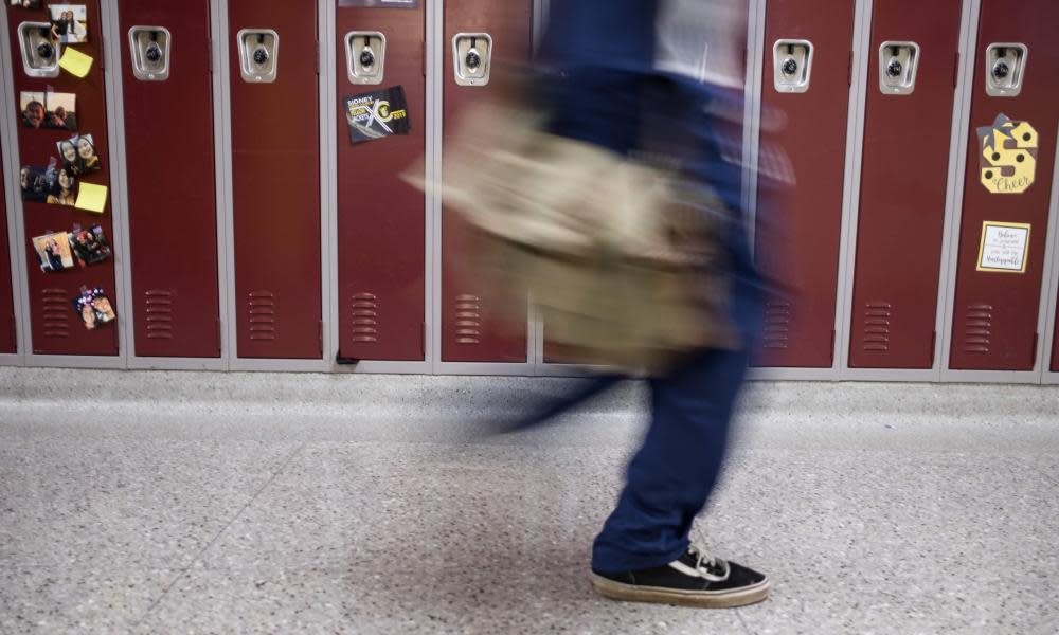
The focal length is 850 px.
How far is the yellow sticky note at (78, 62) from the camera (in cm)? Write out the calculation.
Endpoints: (61, 55), (90, 70)
Actual size ≈ 12.8 cm
Size in the image = √((90 - 61)² + (70 - 55)²) = 33 px
Depth = focal length × actual size / size in the image = 850 × 12.8 / 33 = 329.7 cm
